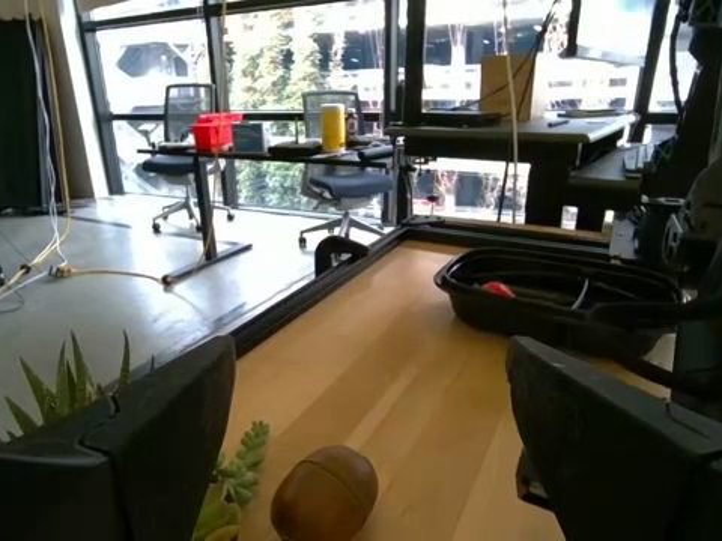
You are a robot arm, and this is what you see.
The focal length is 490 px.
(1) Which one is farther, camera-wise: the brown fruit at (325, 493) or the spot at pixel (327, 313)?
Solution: It would be the spot at pixel (327, 313).
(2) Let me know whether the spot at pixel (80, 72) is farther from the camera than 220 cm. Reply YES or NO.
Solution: YES.
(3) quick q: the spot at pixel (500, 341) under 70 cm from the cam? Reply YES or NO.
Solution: YES.
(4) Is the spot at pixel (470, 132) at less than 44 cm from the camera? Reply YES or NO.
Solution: NO.
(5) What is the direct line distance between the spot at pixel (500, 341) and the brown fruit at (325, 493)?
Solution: Straight line: 29.2 cm.
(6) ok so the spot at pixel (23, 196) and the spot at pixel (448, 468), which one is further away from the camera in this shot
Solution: The spot at pixel (23, 196) sits farther back.
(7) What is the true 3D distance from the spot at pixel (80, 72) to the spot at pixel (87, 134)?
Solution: Approximately 47.4 cm.
